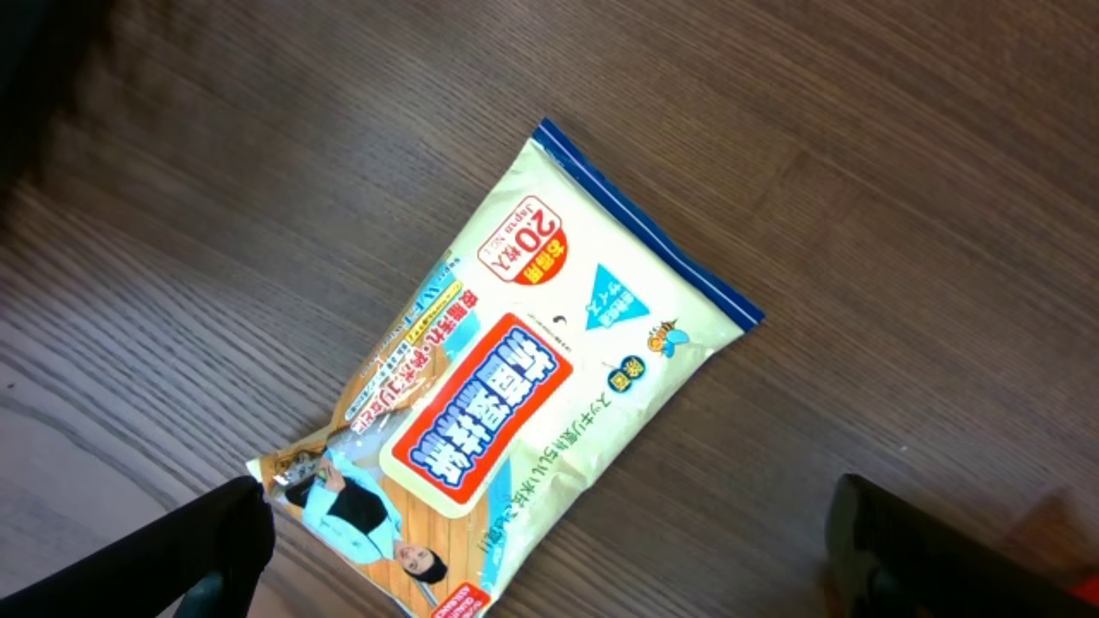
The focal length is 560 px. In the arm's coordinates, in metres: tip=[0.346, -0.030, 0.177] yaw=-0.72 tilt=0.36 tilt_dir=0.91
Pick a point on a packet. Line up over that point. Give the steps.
Packet: at (562, 320)
Where the gripper would land: (555, 350)
Offset right in the picture: about 0.003 m
Offset up in the picture: about 0.013 m
Picture right, in the arm's axes = (cos(yaw), sin(yaw)) = (cos(-0.72), sin(-0.72)) = (0.752, -0.659)
Picture up, in the arm's axes = (-sin(yaw), cos(yaw)) = (0.659, 0.752)
Move = offset right * picture right + offset up * picture up = 0.003 * (0.752, -0.659) + 0.013 * (0.659, 0.752) = (0.011, 0.008) m
Target = tip + move = (0.346, -0.030) + (0.011, 0.008) = (0.357, -0.022) m
Distance to move = sqrt(0.011^2 + 0.008^2) = 0.014 m
Already lined up (within 0.02 m)? 0.014 < 0.02, so yes
